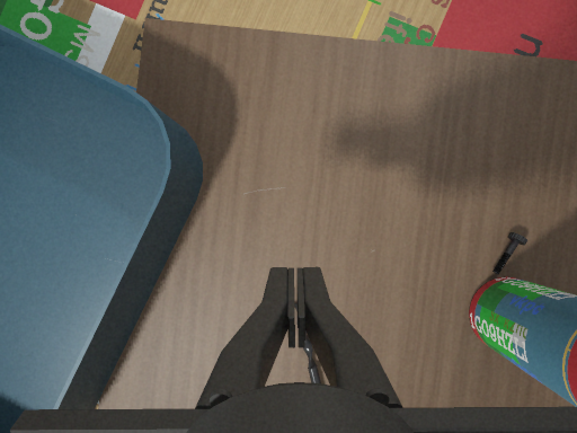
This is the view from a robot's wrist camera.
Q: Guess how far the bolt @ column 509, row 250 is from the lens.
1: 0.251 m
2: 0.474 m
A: 1: 0.251 m
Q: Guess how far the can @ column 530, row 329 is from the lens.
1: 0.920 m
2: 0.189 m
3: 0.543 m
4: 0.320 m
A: 2: 0.189 m
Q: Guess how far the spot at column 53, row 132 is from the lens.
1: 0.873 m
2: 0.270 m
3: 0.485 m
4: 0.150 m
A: 2: 0.270 m
